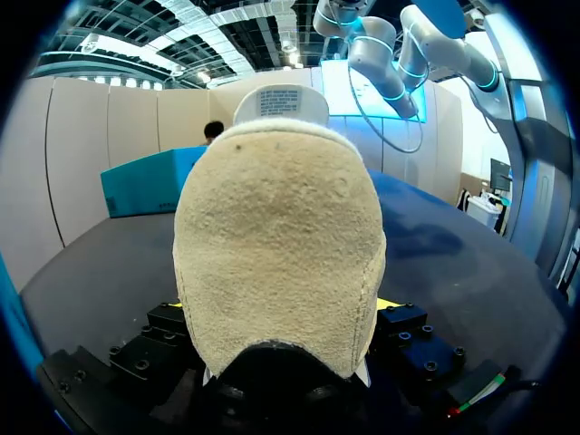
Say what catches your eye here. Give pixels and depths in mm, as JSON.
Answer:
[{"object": "shoe", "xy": [281, 244], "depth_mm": 47}]

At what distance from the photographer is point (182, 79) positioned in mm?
3276

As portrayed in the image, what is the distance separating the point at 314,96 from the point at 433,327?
0.19 meters

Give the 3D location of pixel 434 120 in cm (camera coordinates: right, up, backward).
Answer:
(178.9, 123.9, -158.5)

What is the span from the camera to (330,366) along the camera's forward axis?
0.04 meters

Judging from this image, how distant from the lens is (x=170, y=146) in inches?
79.62

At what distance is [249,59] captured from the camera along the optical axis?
3.78 metres

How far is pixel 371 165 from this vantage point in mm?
2033

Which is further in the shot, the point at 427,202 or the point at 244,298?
the point at 427,202

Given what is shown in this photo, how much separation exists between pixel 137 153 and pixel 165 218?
2228mm

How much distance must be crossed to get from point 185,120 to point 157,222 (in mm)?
2472

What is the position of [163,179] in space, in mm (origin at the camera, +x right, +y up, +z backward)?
(-276, 93, -352)

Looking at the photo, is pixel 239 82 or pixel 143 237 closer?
pixel 143 237

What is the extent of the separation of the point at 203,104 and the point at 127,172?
8.377ft

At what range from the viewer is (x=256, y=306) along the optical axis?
0.05 m

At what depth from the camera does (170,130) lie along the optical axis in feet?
6.39

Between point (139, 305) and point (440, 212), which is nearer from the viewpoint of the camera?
point (139, 305)

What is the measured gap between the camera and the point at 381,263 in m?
0.05
